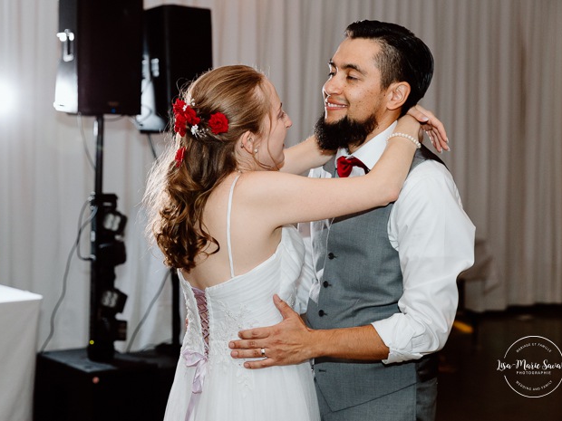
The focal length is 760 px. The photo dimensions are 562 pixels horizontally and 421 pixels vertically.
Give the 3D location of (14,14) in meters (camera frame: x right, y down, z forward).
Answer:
(-1.71, -1.25, 4.86)

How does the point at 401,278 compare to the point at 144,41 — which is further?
the point at 144,41

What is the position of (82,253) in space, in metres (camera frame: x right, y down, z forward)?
(-1.36, 0.30, 5.18)

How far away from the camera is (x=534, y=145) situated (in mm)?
7870

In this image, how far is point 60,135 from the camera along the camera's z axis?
505cm

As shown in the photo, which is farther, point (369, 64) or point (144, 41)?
point (144, 41)

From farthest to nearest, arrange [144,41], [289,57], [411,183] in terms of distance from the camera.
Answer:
1. [289,57]
2. [144,41]
3. [411,183]

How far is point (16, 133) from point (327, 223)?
339 cm

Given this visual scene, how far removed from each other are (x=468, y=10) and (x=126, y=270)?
4221mm

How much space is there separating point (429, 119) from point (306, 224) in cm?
70

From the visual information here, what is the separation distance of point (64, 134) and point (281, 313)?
11.6ft

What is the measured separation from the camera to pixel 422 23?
23.2 ft

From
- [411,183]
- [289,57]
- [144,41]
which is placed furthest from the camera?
[289,57]

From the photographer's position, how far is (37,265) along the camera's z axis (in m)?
5.03

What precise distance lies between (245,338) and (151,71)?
2955mm

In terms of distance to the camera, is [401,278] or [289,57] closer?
[401,278]

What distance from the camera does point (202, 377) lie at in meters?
2.00

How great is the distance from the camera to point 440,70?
23.7 ft

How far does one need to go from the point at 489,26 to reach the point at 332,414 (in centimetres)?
624

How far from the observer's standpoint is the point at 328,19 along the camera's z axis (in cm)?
643

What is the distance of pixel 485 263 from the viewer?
622 cm

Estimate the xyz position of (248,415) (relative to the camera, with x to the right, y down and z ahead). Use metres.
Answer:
(-0.08, 0.52, 1.91)

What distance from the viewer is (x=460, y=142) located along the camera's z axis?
732 cm
